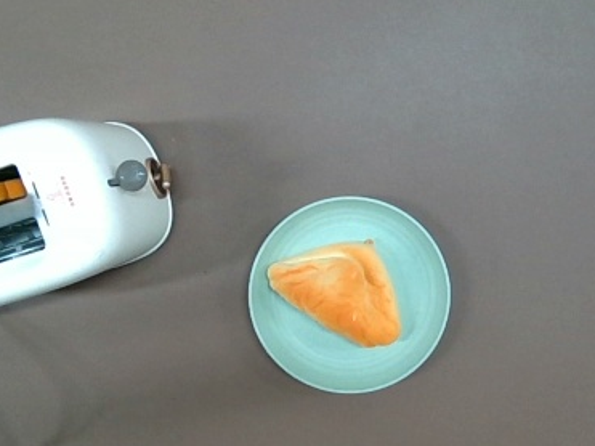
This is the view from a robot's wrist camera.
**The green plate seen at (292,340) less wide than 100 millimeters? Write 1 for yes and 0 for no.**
0

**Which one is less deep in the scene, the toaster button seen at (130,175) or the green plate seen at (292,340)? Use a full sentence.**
Between the toaster button seen at (130,175) and the green plate seen at (292,340), the one more in the foreground is the toaster button.

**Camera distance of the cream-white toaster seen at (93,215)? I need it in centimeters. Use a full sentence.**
From the viewpoint of this photo, the cream-white toaster seen at (93,215) is 46.6 centimeters away.

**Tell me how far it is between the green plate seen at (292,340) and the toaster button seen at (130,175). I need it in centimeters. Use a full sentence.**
The estimated distance from the toaster button seen at (130,175) to the green plate seen at (292,340) is 24.2 centimeters.

